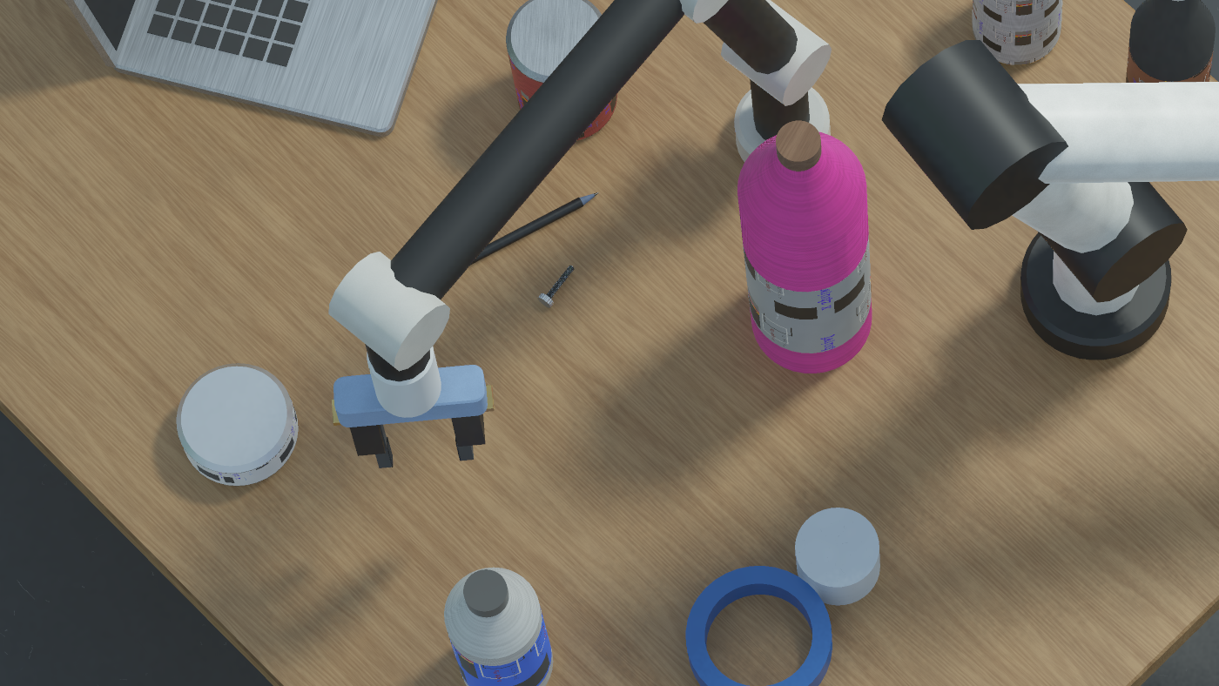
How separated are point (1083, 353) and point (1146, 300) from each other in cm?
5.8

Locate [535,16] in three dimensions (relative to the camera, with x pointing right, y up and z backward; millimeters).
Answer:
(-53, 237, -3256)

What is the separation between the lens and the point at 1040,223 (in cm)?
298.8

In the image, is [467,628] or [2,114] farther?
[2,114]

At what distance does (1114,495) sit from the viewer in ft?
10.516

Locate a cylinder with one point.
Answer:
(838, 555)

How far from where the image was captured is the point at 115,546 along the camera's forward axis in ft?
12.769

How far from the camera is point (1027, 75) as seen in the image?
10.933 feet

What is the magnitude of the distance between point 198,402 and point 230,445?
4.1 cm

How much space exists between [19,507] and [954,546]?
1041mm

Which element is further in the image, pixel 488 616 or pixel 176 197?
pixel 176 197

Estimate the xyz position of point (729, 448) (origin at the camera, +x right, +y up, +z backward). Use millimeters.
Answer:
(86, -76, -3239)

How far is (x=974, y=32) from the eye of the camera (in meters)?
3.333

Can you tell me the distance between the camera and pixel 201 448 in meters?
3.230

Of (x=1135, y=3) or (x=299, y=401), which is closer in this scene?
(x=299, y=401)

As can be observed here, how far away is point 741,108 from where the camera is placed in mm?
3300

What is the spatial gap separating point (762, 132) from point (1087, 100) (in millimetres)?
476

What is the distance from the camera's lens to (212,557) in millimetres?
3236
